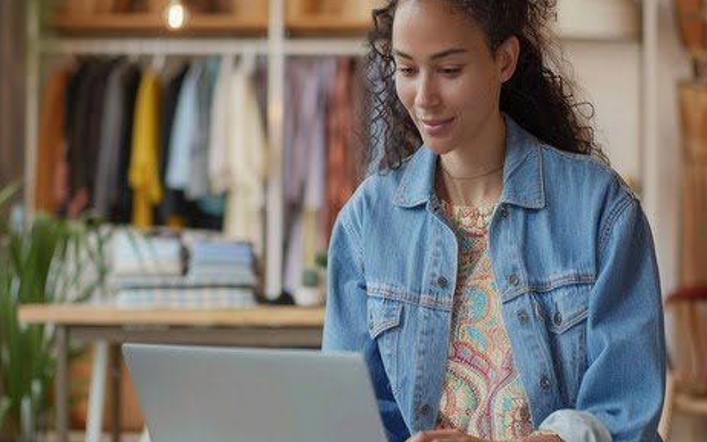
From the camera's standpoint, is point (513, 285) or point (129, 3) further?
point (129, 3)

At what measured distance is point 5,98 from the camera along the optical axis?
7368 millimetres

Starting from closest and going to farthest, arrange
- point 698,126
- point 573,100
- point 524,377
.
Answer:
point 524,377 < point 573,100 < point 698,126

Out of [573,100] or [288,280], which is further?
[288,280]

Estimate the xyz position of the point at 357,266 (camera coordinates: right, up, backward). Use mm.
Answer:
(5, -59, -2094)

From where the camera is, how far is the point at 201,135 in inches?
277

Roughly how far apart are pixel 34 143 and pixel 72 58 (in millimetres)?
503

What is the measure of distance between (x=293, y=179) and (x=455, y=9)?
5145 mm

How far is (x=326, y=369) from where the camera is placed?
1448 millimetres

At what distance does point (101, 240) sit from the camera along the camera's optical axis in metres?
5.61

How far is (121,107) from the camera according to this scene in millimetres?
7071

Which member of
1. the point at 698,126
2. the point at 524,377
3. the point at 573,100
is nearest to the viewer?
the point at 524,377

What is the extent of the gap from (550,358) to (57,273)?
3.96 meters

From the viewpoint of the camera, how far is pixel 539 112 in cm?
213

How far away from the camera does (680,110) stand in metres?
6.85

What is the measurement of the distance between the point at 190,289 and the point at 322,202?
2519mm

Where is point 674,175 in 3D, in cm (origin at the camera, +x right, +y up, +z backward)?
(139, 20, -708)

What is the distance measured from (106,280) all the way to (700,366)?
6.94 ft

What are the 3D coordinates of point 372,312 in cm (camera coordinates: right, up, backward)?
(2, -12, -205)

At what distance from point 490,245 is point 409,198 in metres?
0.13

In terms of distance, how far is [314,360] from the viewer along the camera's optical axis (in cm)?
145

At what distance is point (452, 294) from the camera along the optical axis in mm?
1981

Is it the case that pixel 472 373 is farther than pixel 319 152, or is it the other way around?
pixel 319 152
